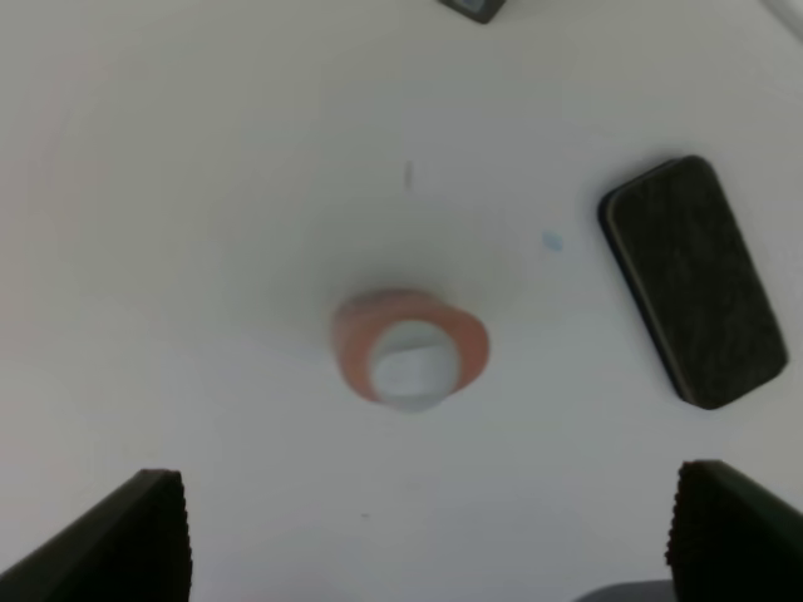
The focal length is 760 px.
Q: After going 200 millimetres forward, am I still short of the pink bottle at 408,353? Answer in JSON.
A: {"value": false}
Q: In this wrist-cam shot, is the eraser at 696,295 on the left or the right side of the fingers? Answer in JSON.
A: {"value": "right"}
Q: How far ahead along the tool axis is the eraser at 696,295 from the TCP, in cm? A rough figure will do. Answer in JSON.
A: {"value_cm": 22}
